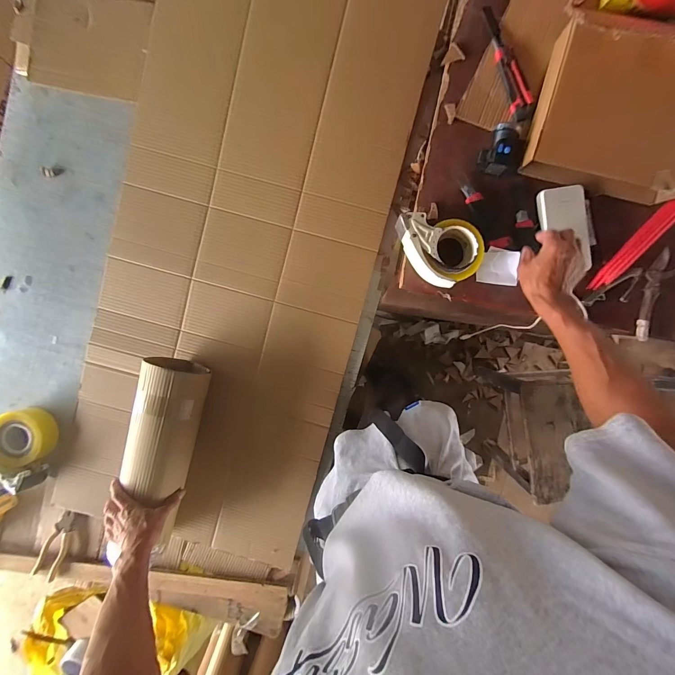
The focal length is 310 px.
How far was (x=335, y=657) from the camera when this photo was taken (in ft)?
0.716

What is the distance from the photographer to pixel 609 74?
1.847 ft

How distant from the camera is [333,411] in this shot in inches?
27.92

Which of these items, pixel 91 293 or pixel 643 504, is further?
pixel 91 293

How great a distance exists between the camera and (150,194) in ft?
2.241

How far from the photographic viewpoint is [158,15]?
2.050 feet

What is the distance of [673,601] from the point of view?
16.5cm

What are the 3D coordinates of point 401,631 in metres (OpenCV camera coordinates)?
(0.042, 0.193, 0.203)

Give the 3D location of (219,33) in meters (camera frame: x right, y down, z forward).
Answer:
(-0.251, -0.646, 0.657)

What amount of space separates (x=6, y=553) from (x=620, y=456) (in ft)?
4.169

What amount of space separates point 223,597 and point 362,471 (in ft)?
1.902

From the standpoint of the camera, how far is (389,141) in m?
0.667

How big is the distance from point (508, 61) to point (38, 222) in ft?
3.482

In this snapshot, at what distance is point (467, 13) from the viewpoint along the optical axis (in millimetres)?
609

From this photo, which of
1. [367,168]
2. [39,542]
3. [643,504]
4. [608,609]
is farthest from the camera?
[39,542]

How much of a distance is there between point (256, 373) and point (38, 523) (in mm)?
652

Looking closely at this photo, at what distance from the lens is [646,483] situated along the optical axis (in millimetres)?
239

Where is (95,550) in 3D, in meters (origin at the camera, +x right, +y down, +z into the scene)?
(-0.584, 0.513, 0.744)

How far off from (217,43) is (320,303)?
0.590 meters

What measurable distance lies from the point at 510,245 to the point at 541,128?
206 millimetres

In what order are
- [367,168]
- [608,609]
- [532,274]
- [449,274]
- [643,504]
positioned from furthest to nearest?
[367,168]
[449,274]
[532,274]
[643,504]
[608,609]

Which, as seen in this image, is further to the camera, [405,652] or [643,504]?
[643,504]

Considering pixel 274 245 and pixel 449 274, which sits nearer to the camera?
pixel 449 274
